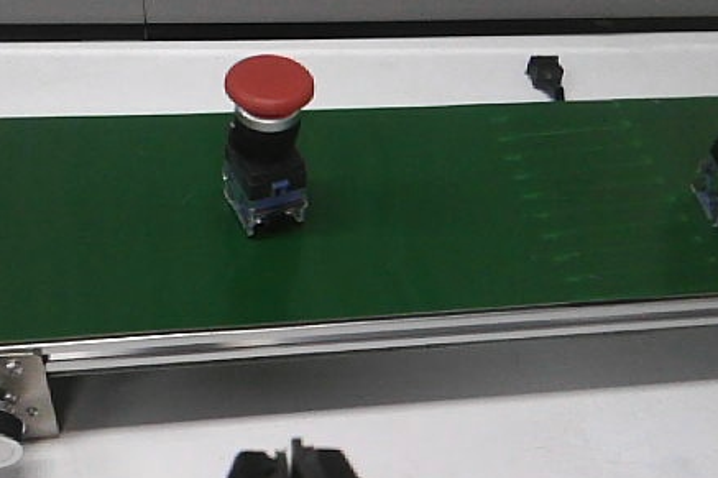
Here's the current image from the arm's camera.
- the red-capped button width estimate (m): 0.04
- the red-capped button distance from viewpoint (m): 0.33
